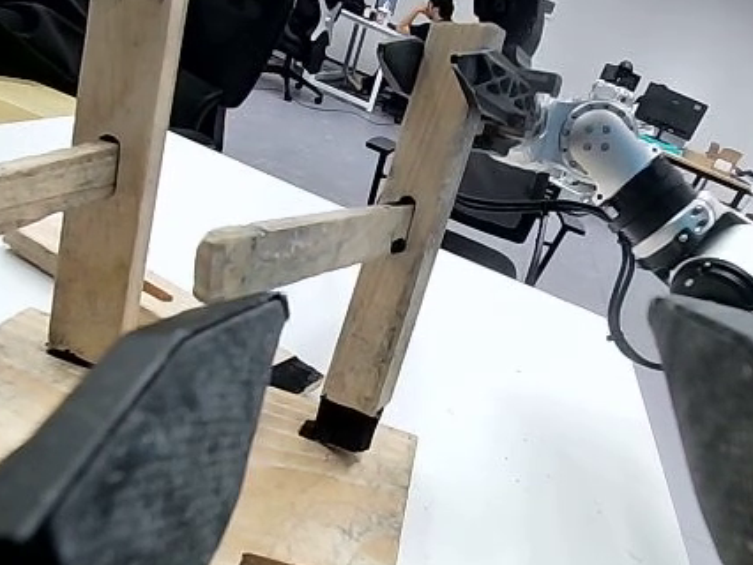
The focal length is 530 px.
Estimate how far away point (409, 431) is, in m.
0.37
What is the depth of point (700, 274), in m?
0.35
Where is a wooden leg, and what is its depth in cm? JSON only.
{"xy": [442, 120], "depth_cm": 25.9}
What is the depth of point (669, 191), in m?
0.37
